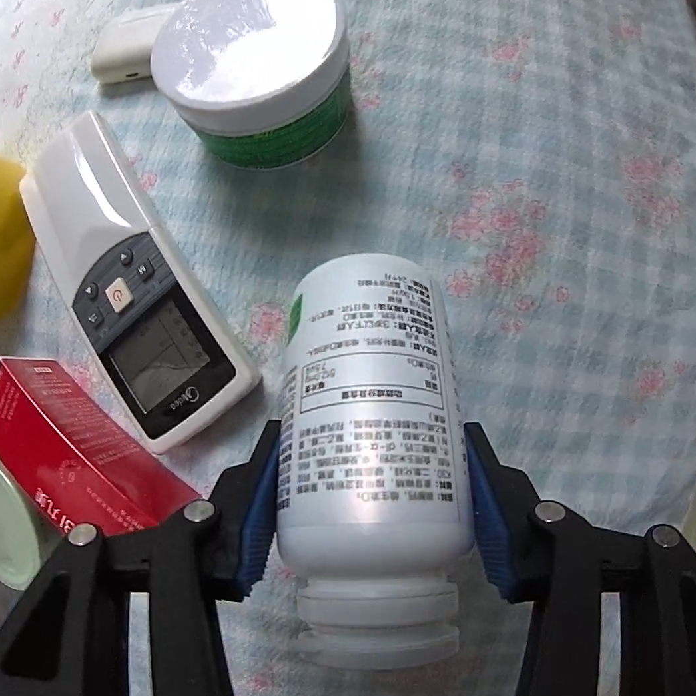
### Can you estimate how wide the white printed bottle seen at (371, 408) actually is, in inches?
~1.8 in

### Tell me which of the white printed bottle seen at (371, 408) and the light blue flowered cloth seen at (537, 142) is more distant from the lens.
The light blue flowered cloth

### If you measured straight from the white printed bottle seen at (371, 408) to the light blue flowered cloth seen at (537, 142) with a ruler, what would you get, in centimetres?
~15.9 cm

